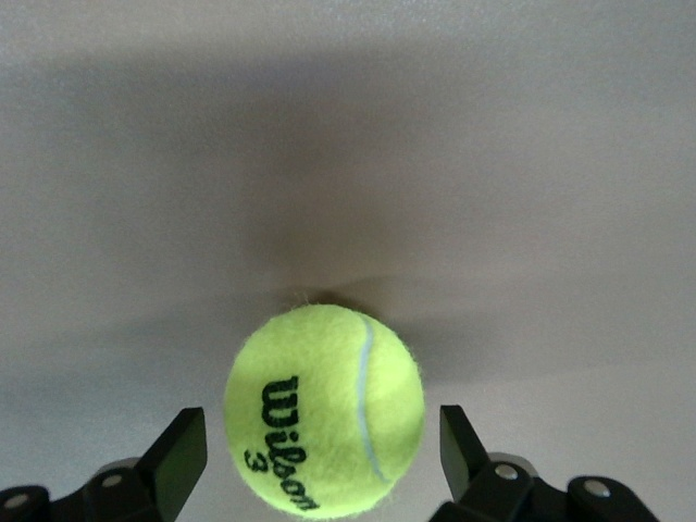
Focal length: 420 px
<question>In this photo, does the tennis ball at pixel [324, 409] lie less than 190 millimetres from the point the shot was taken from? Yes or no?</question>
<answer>Yes</answer>
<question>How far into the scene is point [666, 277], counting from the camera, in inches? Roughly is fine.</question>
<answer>6 inches, roughly.</answer>
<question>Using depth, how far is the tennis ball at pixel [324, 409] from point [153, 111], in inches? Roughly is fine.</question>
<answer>About 4 inches.</answer>
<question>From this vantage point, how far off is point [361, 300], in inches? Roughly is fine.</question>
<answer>Roughly 6 inches from the viewpoint.</answer>
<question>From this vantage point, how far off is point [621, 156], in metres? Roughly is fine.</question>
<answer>0.13 metres.</answer>
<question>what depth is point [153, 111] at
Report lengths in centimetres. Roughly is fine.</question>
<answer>About 13 centimetres.</answer>
